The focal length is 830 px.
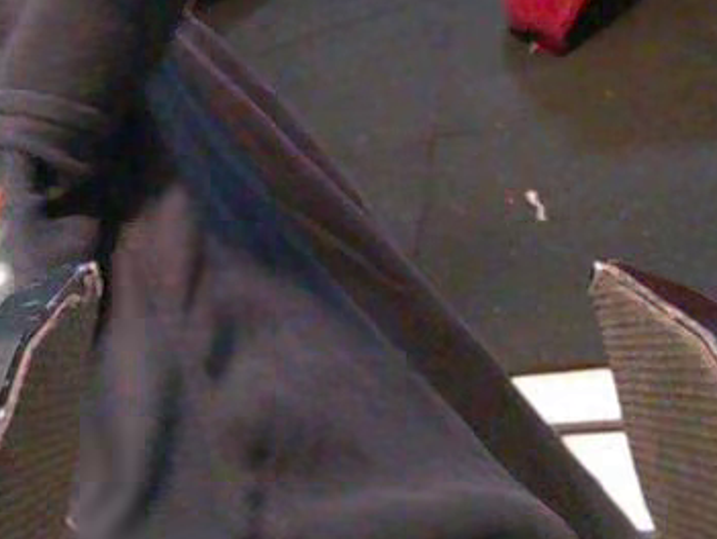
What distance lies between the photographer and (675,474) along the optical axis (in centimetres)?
10.1

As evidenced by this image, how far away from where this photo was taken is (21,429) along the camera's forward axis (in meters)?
0.082

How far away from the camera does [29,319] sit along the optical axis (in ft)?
0.297

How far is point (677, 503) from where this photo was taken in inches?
3.95

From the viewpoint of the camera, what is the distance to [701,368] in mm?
93

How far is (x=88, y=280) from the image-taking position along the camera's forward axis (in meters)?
0.110

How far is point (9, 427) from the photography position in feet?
0.260

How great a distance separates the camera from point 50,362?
0.297 ft
